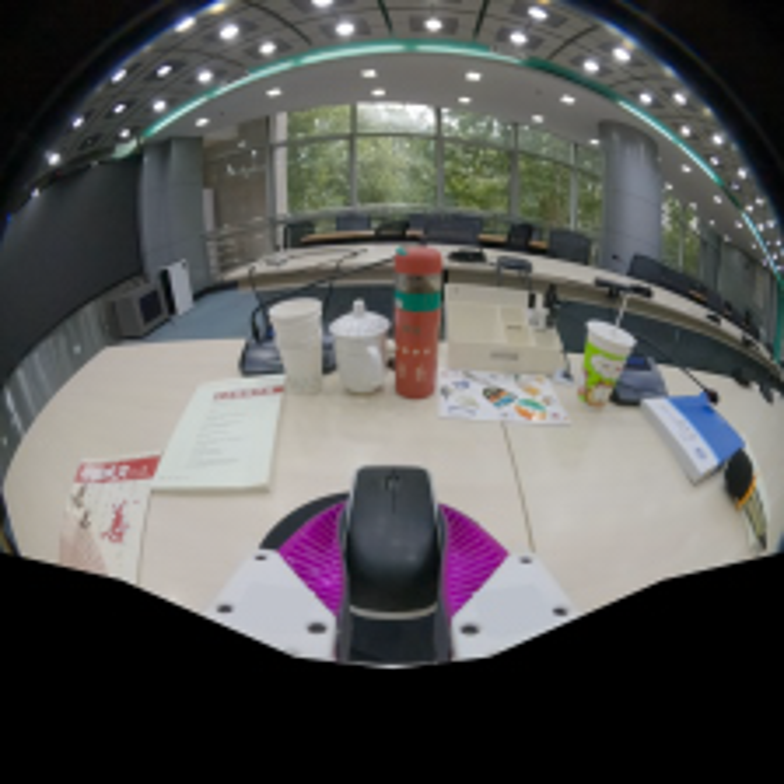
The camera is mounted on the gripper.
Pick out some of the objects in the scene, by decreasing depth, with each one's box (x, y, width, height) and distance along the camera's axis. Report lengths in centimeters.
1. beige box: [444, 284, 120, 90]; 55.1 cm
2. black desk microphone: [238, 259, 154, 115]; 54.9 cm
3. colorful sticker sheet: [438, 371, 132, 53]; 48.4 cm
4. white paper cup: [280, 340, 42, 56]; 46.1 cm
5. white lidded mug: [329, 301, 59, 91]; 41.8 cm
6. white paper document: [154, 374, 130, 116]; 38.0 cm
7. white paper cup: [578, 322, 59, 88]; 37.5 cm
8. red thermos bottle: [396, 245, 45, 154]; 37.0 cm

